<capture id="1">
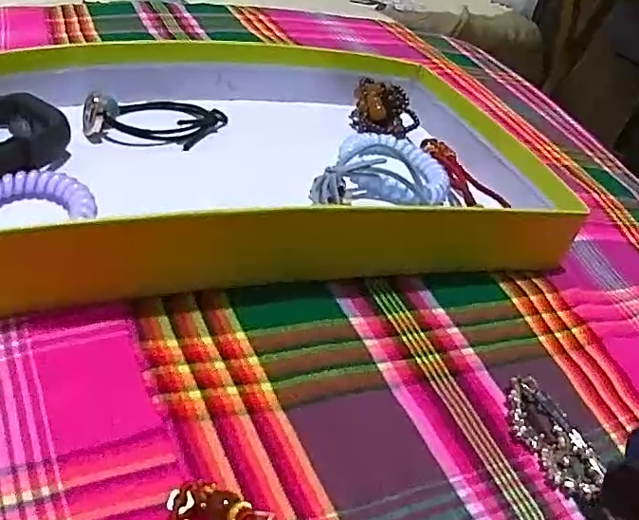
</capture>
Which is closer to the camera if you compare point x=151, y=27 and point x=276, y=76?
Point x=276, y=76.
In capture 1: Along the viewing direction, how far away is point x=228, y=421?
14.6cm.
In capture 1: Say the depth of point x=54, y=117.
21.3cm.
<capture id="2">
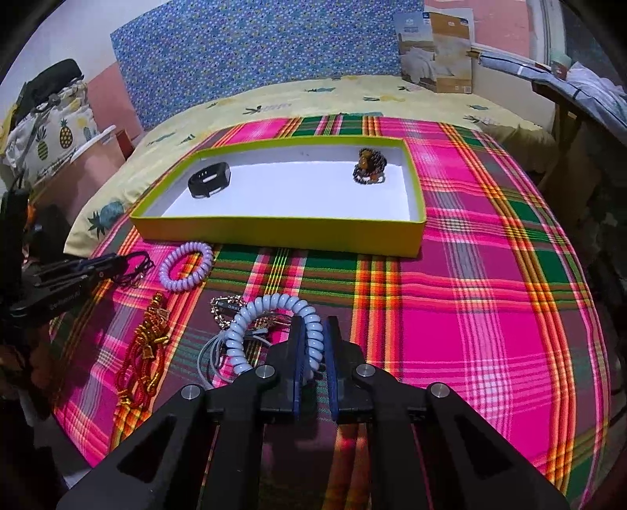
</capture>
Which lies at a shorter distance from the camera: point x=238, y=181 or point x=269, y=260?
Point x=269, y=260.
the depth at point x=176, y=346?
13.9cm.
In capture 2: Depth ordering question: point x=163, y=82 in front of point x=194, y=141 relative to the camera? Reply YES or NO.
NO.
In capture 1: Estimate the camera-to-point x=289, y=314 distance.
18.4cm.
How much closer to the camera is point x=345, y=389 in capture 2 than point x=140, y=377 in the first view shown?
8.0cm.
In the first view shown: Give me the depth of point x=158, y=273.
16.5cm.
